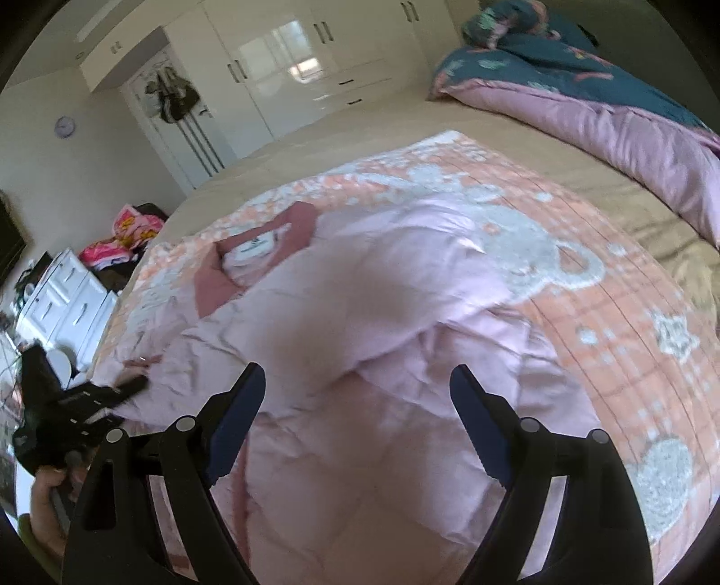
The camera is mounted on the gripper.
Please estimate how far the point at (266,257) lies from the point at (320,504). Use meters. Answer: 0.342
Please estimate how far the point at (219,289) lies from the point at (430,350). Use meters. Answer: 0.313
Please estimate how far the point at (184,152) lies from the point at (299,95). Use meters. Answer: 1.580
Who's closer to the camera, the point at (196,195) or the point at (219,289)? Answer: point at (219,289)
